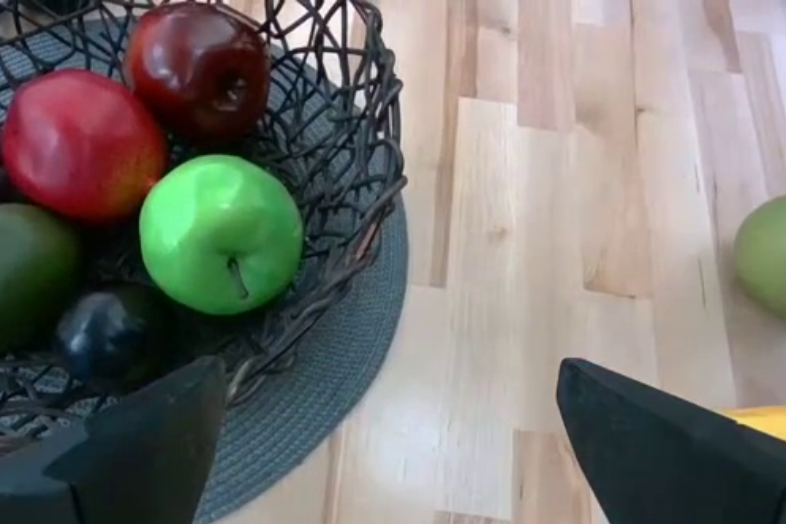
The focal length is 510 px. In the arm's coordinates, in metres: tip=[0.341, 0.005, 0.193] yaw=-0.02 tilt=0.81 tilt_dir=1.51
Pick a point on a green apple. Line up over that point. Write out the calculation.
Green apple: pixel (220, 233)
Going straight down, the gripper lands at: (352, 481)
Gap right in the image ≈ -0.065 m
Gap up in the image ≈ 0.096 m
Image right, in the arm's axes = (cos(yaw), sin(yaw)) = (cos(-0.02), sin(-0.02)) = (1.000, -0.020)
Image up, in the arm's axes = (-sin(yaw), cos(yaw)) = (0.020, 1.000)
Move = gap right · image right + gap up · image up = -0.065 · (1.000, -0.020) + 0.096 · (0.020, 1.000) = (-0.063, 0.097) m
New position = tip + move = (0.341, 0.005) + (-0.063, 0.097) = (0.278, 0.102) m
Distance to move = √((-0.063)² + 0.097²) = 0.116 m
Lined up to begin with (within 0.02 m)? 0.116 ≥ 0.02, so no
